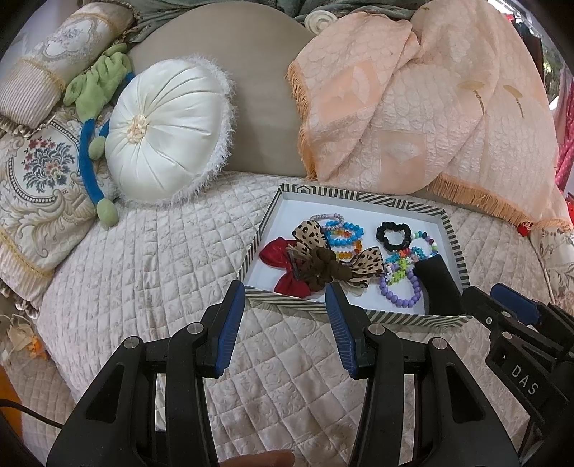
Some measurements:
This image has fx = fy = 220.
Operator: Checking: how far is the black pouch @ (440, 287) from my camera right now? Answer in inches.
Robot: 9.3 inches
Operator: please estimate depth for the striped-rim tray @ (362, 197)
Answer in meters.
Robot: 0.384 meters
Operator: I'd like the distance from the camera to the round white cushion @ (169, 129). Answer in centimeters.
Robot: 37.1 centimeters
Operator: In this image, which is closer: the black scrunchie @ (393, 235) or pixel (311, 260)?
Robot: pixel (311, 260)
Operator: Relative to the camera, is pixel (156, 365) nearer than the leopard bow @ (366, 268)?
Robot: yes
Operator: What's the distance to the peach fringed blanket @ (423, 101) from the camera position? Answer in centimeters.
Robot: 31.7 centimeters
